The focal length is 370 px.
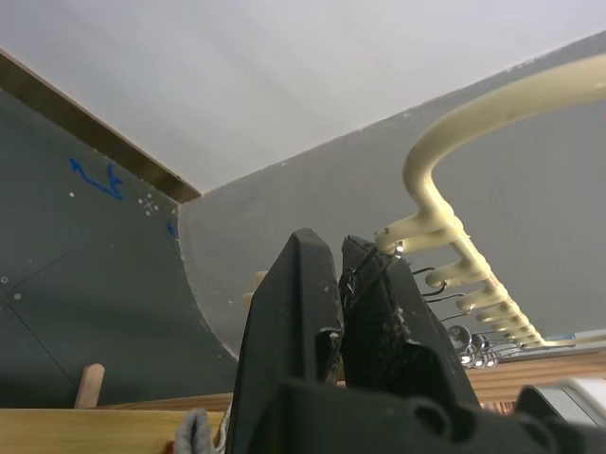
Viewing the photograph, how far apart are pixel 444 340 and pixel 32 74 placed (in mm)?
944

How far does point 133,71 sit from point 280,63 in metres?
0.304

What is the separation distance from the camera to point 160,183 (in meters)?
1.072

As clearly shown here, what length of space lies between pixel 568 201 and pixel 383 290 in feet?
2.507

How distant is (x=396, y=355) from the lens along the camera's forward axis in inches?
2.50

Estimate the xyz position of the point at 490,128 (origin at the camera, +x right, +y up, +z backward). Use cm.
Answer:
(3.4, 1.8, -6.7)

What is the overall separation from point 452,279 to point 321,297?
7.1cm

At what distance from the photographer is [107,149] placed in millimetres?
936

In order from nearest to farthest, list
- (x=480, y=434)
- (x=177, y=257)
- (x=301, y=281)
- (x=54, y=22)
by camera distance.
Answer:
(x=480, y=434) < (x=301, y=281) < (x=54, y=22) < (x=177, y=257)

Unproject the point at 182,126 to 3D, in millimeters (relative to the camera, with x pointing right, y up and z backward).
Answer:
(-289, 244, -905)

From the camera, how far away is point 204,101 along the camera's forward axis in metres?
0.851

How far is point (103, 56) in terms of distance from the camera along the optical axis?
2.387 feet

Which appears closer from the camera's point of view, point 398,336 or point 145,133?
point 398,336

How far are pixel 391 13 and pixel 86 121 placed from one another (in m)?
0.710

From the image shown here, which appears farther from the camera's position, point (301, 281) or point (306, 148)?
point (306, 148)

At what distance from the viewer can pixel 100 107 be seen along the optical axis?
0.823m

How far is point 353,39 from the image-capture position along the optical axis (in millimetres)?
764

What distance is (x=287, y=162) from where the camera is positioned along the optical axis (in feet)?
3.468

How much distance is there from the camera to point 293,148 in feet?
3.367

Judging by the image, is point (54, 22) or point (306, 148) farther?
point (306, 148)

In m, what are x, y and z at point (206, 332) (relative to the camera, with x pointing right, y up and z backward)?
(-0.248, -0.279, -0.977)

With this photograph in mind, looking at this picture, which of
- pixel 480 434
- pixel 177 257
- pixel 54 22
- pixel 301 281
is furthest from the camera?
pixel 177 257

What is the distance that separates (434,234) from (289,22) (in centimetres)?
74.5
